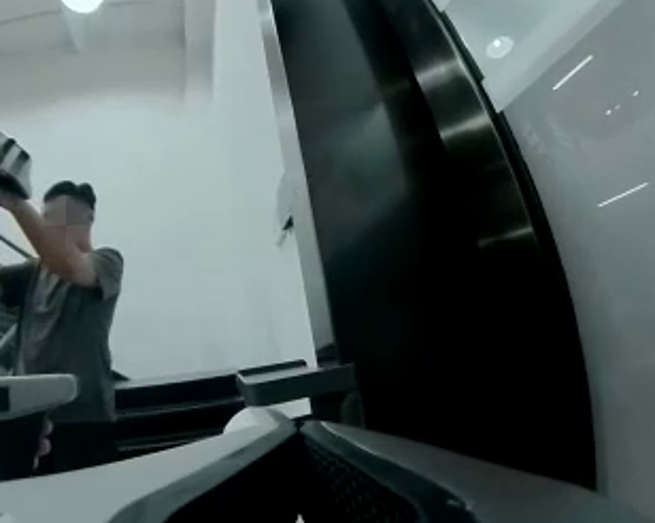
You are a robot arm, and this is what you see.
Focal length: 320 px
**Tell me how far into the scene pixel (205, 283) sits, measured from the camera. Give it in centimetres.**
Approximately 339.0 cm.

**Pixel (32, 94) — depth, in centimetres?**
Approximately 327.1 cm.

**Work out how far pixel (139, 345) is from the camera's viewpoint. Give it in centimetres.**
Approximately 303.0 cm.

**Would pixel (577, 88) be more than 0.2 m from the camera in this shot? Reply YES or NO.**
YES.

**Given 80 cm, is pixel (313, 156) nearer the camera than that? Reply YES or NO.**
YES.

